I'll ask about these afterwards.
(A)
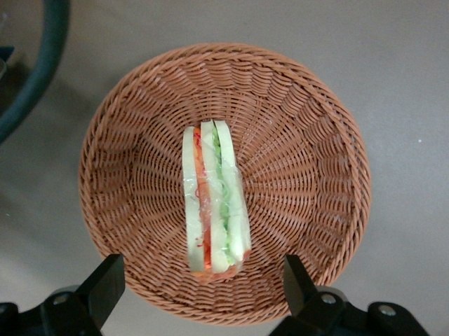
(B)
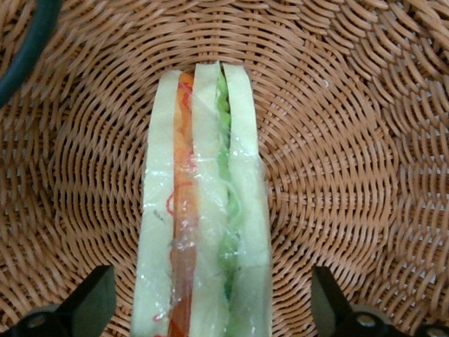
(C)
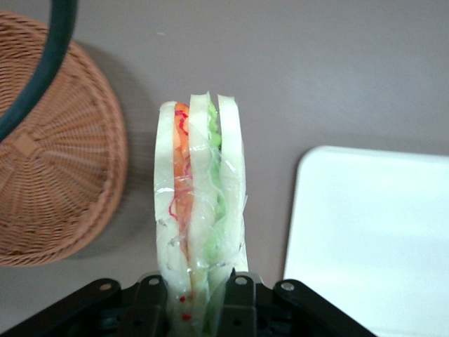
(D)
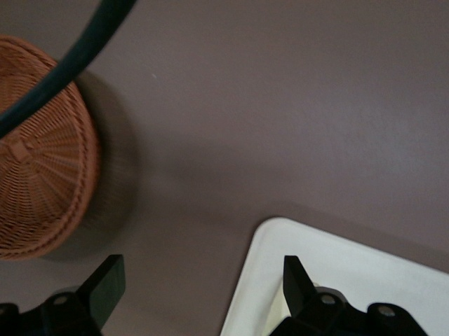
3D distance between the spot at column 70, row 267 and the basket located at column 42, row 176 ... 15 centimeters
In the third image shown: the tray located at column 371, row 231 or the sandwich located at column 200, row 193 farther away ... The tray
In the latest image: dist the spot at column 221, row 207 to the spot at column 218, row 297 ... 13 centimeters
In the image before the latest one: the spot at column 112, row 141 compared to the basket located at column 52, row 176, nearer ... The spot at column 112, row 141
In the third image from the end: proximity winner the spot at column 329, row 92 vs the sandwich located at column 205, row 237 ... The sandwich located at column 205, row 237
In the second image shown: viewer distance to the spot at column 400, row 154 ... 19 centimeters
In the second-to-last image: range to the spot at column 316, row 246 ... 36 centimeters
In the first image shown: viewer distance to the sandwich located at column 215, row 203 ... 23 centimeters
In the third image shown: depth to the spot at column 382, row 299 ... 37 centimeters
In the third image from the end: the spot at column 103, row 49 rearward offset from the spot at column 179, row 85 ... 4 centimeters
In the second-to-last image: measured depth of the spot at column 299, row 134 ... 35 centimeters
